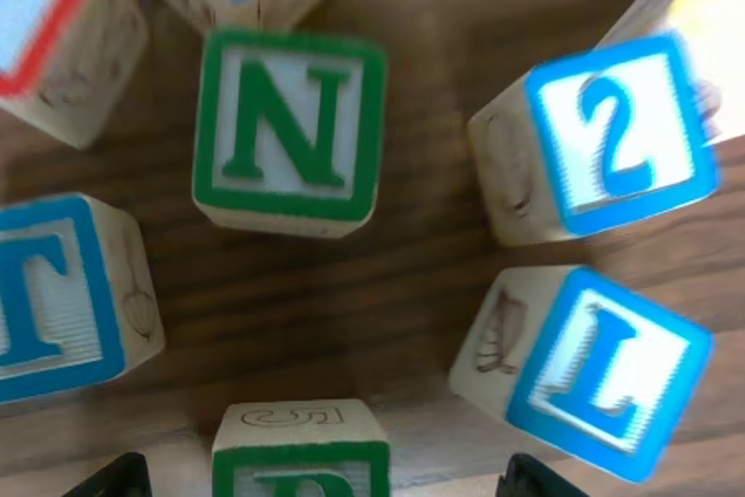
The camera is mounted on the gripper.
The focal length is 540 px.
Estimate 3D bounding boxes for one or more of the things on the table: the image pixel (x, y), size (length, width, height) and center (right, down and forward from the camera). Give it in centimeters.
1. wooden toy block: [591, 143]; [3.1, 3.0, 3.1]; [3.9, -1.8, 11.3] cm
2. wooden toy block: [575, 360]; [3.2, 3.0, 3.1]; [3.7, 2.3, 11.0] cm

